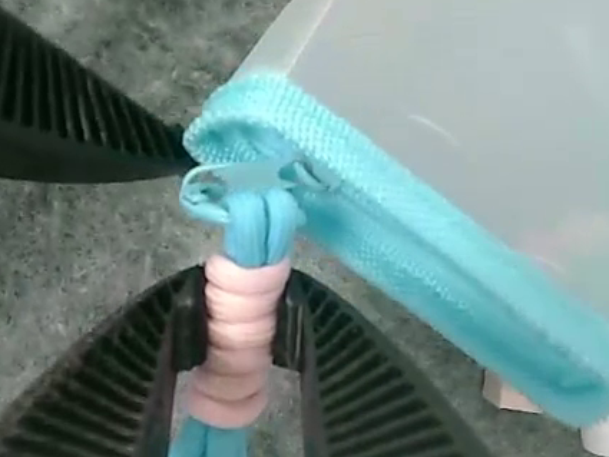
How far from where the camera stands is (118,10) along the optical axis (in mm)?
213

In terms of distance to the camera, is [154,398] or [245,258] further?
[245,258]

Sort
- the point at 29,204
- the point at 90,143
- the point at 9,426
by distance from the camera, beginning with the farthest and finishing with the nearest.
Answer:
the point at 29,204, the point at 90,143, the point at 9,426

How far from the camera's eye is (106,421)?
0.090 m

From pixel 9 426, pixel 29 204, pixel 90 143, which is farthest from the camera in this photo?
pixel 29 204

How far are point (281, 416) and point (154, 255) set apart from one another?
0.224ft

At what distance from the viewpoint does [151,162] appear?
0.420ft

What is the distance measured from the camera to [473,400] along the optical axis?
23.2 cm

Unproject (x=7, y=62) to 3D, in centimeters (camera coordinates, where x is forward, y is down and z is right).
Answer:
(9.9, -2.6, -4.7)

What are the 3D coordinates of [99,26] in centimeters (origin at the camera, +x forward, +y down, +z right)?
(21.2, -6.8, -6.9)

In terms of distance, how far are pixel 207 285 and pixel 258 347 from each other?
0.052 feet

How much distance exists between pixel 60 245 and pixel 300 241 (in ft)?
0.258

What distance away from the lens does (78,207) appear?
0.690 ft

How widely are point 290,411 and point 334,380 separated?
0.408ft

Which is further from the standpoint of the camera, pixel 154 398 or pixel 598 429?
pixel 598 429

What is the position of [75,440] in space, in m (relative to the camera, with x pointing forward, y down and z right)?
(0.086, 0.028, -0.030)

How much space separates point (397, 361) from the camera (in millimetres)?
105

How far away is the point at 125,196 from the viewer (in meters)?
0.213

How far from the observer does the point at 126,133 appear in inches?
4.83

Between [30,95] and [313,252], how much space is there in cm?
13.1

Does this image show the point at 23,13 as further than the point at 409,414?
Yes

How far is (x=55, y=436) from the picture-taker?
3.39 inches
